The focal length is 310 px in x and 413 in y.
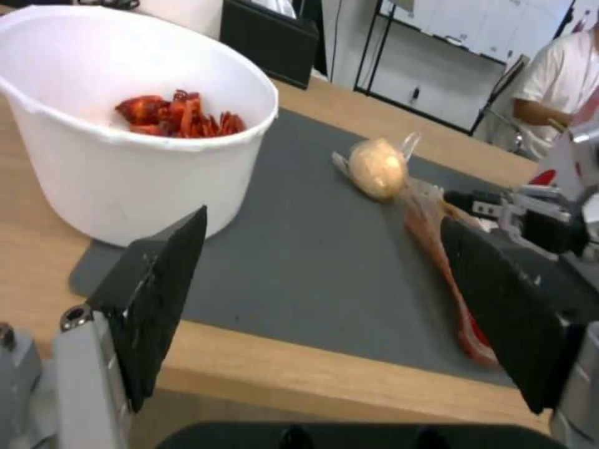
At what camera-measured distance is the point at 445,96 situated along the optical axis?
10.223 ft

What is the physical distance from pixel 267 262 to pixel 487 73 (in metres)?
3.532

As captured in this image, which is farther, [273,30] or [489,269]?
[273,30]

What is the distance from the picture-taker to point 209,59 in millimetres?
366

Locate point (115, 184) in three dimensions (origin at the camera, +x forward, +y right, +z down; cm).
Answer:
(21.0, -12.7, -2.1)

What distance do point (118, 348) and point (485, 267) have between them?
0.105m

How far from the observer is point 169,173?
8.37 inches

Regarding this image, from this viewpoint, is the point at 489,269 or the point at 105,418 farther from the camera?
the point at 489,269

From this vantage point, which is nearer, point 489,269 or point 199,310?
point 489,269

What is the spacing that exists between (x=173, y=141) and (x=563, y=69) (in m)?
2.300

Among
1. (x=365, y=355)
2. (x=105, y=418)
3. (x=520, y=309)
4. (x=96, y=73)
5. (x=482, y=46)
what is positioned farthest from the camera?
(x=482, y=46)

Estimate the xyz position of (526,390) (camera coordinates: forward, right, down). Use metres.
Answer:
(0.079, 0.061, 0.033)

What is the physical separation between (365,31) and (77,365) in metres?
3.164

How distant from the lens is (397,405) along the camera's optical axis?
0.784 feet

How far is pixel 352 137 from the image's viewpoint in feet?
1.864

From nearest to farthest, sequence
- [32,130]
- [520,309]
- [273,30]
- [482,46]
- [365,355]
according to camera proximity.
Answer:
[520,309]
[32,130]
[365,355]
[273,30]
[482,46]

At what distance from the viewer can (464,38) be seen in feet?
9.008

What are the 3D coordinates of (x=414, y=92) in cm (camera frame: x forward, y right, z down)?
(311.5, 120.5, -101.9)

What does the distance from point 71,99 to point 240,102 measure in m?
0.168

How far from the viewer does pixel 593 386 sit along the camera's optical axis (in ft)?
0.216

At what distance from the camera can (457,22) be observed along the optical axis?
8.823 ft

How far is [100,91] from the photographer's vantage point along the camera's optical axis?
1.087ft

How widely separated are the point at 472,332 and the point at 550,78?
6.873 ft
